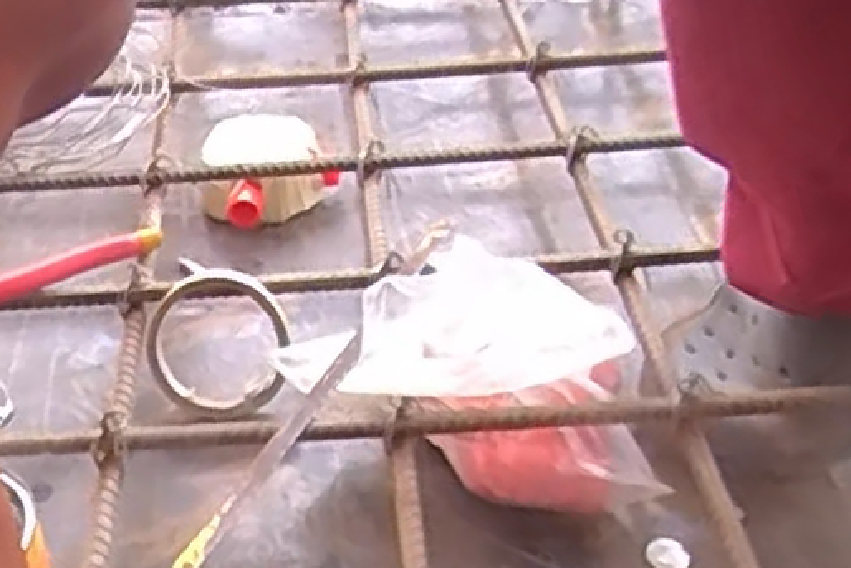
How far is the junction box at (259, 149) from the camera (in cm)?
88.1
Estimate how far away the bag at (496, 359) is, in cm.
61.4
